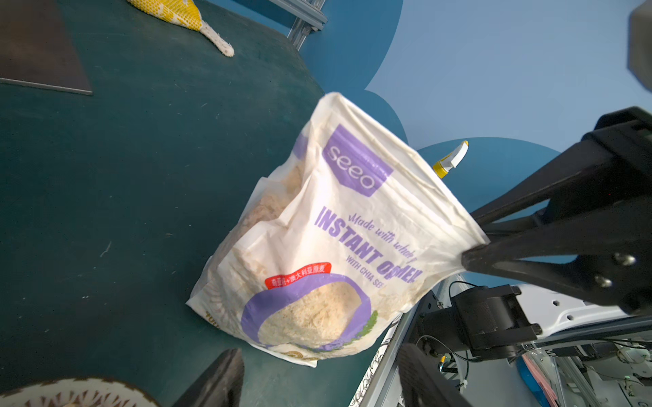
Q1. Distance of the surface at (383, 24) from the lens? In millimetres, please.
A1. 542 millimeters.

Q2. Depth to the surface at (375, 316), please. In millimetres, please.
A2. 134 millimeters.

Q3. Distance from the surface at (152, 94) to the surface at (499, 263)? In millimetres, please.
A3. 373 millimeters.

Q4. Estimate how far from the lens the surface at (499, 263) is. In millimetres, please.
A4. 128 millimeters.

Q5. Do you think the surface at (173, 346) or the surface at (268, 355) is closer to the camera?
A5. The surface at (173, 346).

Q6. How far away from the viewer does the surface at (152, 94) sit? In millimetres, please.
A6. 273 millimeters.

Q7. depth from camera for the surface at (264, 288)
In millimetres, please.
A7. 118 millimeters.

Q8. dist the surface at (268, 355) to the surface at (375, 316)? In millimetres, please.
A8. 144 millimeters.

